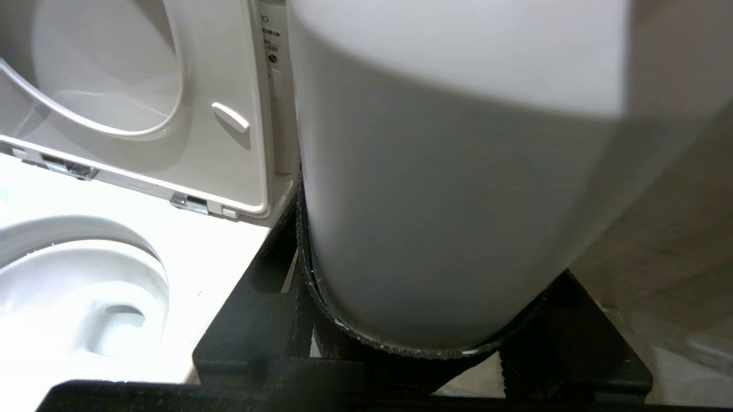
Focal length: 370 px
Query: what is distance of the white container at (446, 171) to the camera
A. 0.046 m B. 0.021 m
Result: A
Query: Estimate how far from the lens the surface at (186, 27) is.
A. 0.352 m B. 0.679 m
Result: A
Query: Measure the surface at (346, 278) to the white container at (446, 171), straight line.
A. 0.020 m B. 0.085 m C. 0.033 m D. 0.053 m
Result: C
